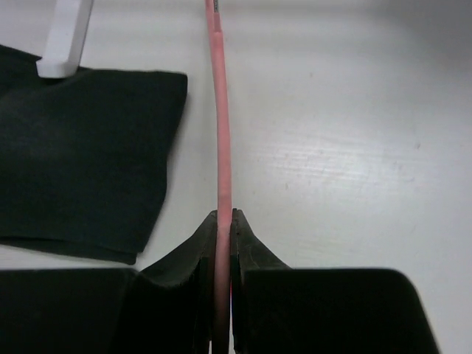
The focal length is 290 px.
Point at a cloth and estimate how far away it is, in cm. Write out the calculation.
Position in the image: (87, 136)
Opposite edges: (65, 254), (93, 69)
Apparent size = sqrt((93 - 65)^2 + (254 - 69)^2) = 187 px
Actual size: about 19.2 cm
Distance from the camera = focal length * actual size / apparent size = 290 * 19.2 / 187 = 29.8 cm
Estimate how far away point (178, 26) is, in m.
0.34
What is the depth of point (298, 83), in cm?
30.0
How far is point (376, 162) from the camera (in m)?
0.27
